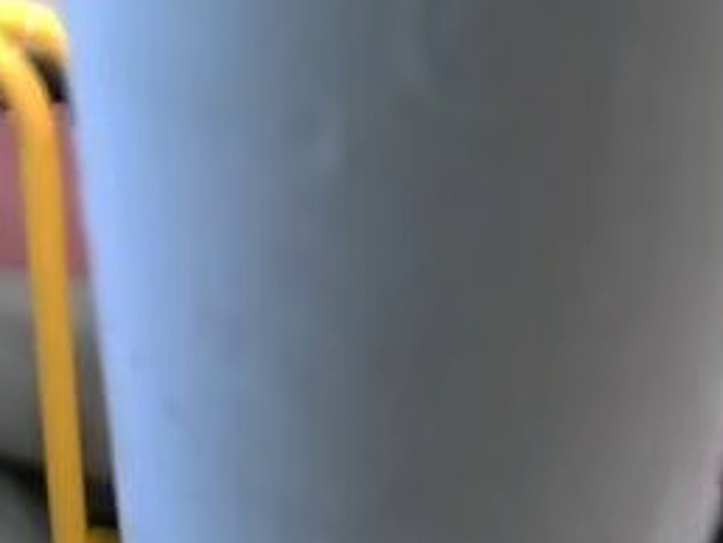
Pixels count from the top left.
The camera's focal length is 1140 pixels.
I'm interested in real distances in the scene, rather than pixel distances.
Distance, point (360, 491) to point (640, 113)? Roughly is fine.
2 cm
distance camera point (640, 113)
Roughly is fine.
5 cm
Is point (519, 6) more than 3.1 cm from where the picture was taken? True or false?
true
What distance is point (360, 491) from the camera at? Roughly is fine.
5 cm
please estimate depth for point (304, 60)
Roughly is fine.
4 cm
